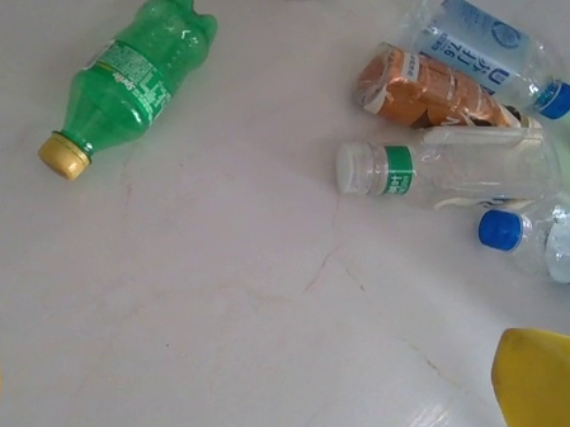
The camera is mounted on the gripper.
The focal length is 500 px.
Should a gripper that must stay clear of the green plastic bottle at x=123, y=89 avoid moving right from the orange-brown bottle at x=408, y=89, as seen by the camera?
No

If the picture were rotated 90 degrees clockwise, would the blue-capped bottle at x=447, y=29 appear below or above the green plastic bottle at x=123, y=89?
Below

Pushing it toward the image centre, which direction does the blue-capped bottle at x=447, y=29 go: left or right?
Left

